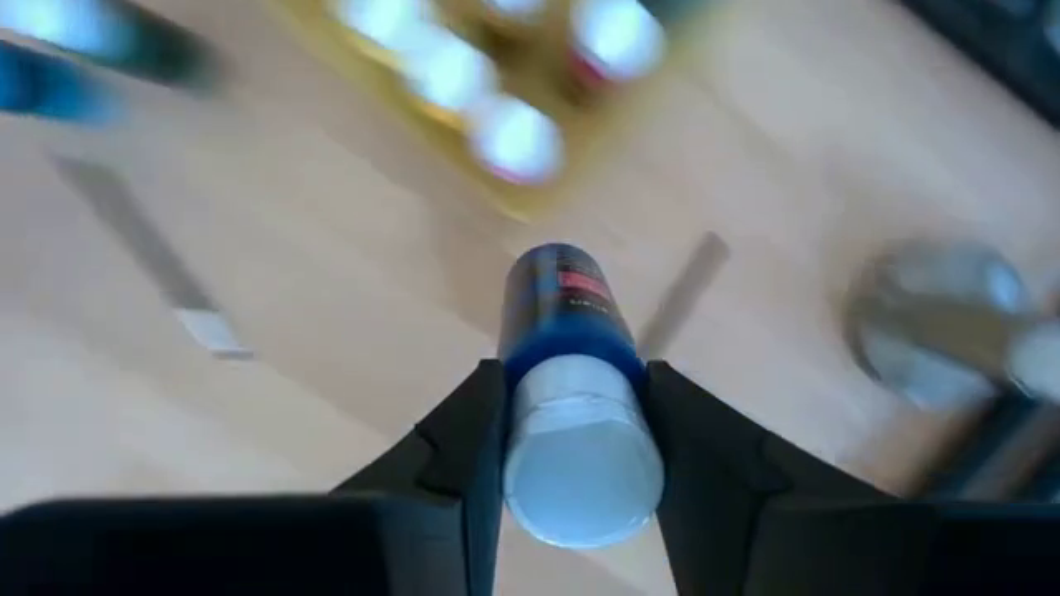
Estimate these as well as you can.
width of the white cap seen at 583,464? It measures about 24 millimetres.
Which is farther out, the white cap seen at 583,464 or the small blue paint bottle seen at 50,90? My answer is the small blue paint bottle.
